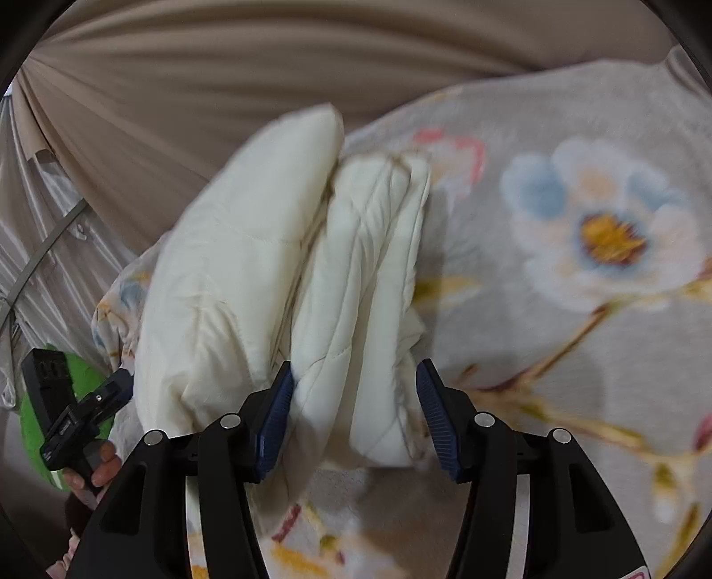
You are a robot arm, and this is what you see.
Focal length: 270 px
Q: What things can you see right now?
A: Folded off-white padded fabric, a floral cloth, brown fabric, shiny silvery material, black gripper jaws, a hand holding a black device, and something green.
Q: How far is point 317,280 from where the picture was taken? A rough figure will do. Say it as you would aloud.
A: one hundred thirteen millimetres
Q: Next: point 523,259 or the grey floral blanket seen at 578,267, which is closer to the camera?
A: the grey floral blanket seen at 578,267
Q: Judge whether point 317,331 lies more than 80 millimetres away from the camera. Answer yes or no.
A: yes
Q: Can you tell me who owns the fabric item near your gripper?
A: No, I can't tell who owns it.
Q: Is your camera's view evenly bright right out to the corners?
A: No, the corners of the image are black while the rest is softly lit.
Q: Which is farther away in this picture, point 314,447 or point 392,274?
A: point 392,274
